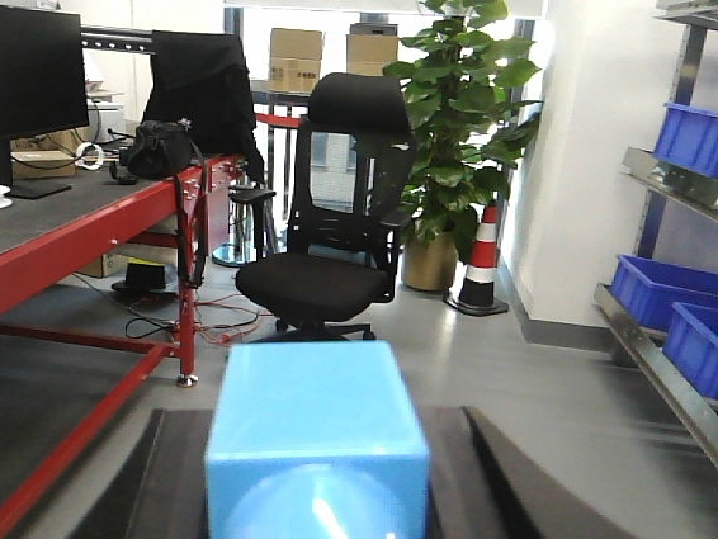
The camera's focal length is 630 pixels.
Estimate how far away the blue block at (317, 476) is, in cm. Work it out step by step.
True size ≈ 2.9 cm
Edge pixels: (207, 479), (429, 473)
Size in pixels = √((429 - 207)² + (479 - 473)²) = 222 px
Depth = focal length · true size / size in pixels = 630 · 2.9 / 222 = 8.2 cm
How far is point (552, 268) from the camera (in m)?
2.498
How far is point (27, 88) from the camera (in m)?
1.639
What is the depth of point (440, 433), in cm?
9.9
